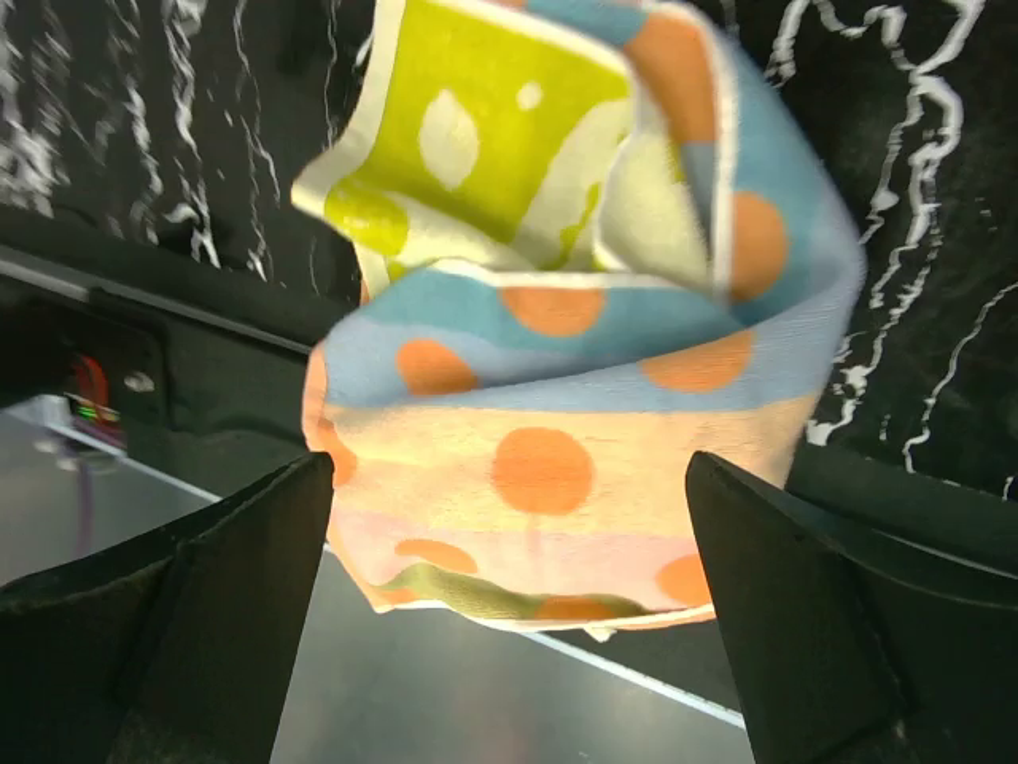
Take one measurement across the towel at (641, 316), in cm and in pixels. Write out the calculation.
Physical size ≈ 21.9 cm
Edges: (349, 316), (847, 316)
Size in pixels = 847 - 349 = 498 px
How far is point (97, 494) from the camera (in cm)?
48.6
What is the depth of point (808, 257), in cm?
22.2
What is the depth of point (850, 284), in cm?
21.1
